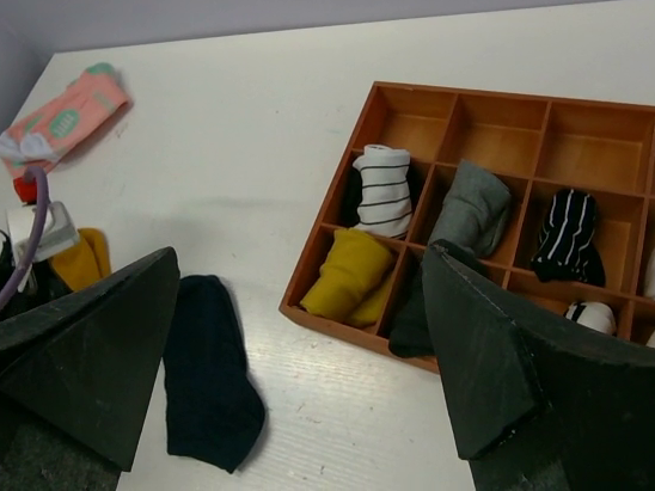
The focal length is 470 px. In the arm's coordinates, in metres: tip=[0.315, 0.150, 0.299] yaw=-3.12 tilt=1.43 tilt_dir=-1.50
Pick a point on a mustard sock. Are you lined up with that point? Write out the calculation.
Mustard sock: pixel (356, 264)
Going straight down, the gripper lands at: (427, 397)
Offset right in the picture ≈ -0.041 m
Offset up in the picture ≈ 0.102 m
Picture right, in the arm's axes = (cos(yaw), sin(yaw)) = (cos(-3.12), sin(-3.12)) = (-1.000, -0.022)
Picture up, in the arm's axes = (-sin(yaw), cos(yaw)) = (0.022, -1.000)
Move = offset right × picture right + offset up × picture up = -0.041 × (-1.000, -0.022) + 0.102 × (0.022, -1.000) = (0.043, -0.101) m
Goal = tip + move = (0.315, 0.150) + (0.043, -0.101) = (0.358, 0.049) m
Length of the move = √(0.043² + (-0.101)²) = 0.110 m
Lined up (within 0.02 m)? 0.110 ≥ 0.02, so no
